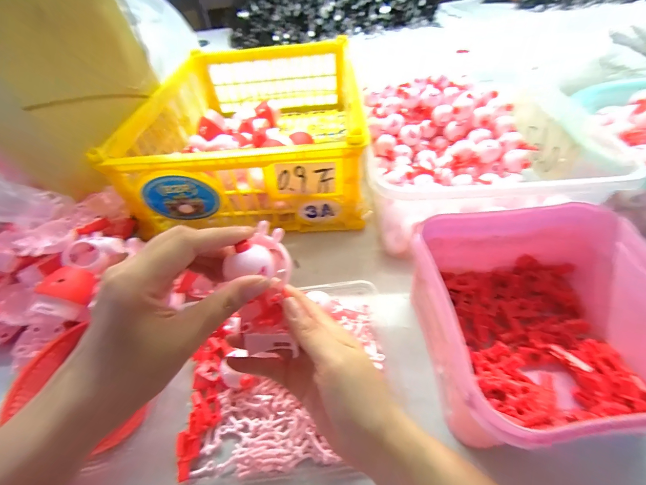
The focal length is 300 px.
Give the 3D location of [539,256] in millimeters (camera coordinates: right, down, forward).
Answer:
(256, 16, 355)

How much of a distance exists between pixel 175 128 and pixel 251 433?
0.549 meters

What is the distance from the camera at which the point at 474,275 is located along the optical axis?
1.149 feet

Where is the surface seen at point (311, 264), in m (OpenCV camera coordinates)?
(-0.016, 0.031, 0.426)

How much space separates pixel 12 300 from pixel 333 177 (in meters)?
0.428

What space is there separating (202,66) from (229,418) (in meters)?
0.710

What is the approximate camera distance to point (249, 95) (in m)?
0.750

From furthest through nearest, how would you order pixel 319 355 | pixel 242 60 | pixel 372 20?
1. pixel 372 20
2. pixel 242 60
3. pixel 319 355

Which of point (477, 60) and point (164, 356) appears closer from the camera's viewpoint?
point (164, 356)

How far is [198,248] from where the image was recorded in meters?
0.187

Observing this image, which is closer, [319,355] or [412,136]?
[319,355]

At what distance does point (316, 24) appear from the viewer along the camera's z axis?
1.131 m

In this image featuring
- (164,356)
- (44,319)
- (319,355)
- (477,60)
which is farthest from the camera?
(477,60)

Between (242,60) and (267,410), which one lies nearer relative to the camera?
(267,410)

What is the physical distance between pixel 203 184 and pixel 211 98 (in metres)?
0.437

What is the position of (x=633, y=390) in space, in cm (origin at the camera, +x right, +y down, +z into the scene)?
(25.9, 12.4, 24.9)

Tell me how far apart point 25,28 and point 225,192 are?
307 millimetres

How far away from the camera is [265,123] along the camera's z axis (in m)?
0.621

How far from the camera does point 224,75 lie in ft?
2.331

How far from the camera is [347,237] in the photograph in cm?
45.3

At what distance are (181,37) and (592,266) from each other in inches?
42.96

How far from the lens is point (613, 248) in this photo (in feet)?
0.932

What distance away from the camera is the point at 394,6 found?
1.125 meters
